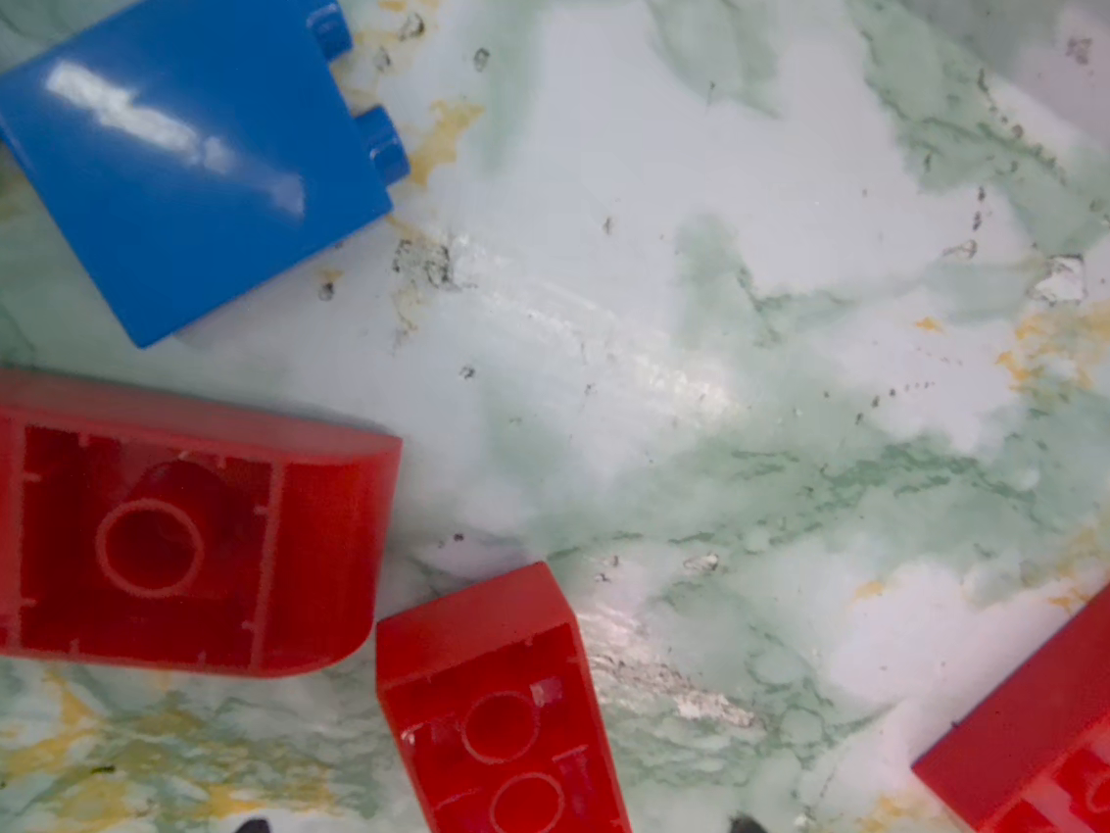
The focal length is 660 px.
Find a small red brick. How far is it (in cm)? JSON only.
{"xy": [508, 748], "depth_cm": 11.0}
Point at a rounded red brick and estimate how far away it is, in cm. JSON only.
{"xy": [156, 522], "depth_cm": 9.2}
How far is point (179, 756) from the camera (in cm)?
12.1
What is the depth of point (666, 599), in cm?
13.1
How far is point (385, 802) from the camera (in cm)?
13.3
